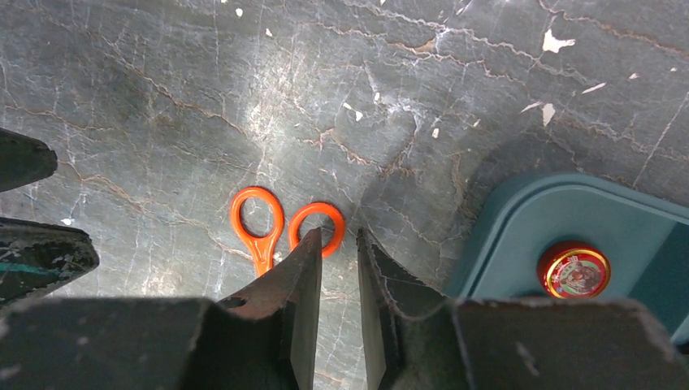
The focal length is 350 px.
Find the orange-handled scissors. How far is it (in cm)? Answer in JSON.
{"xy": [259, 244], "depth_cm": 16.2}
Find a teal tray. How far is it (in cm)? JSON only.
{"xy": [543, 209], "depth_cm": 14.2}
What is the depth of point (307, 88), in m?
0.140
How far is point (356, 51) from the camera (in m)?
0.134
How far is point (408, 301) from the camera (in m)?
0.074
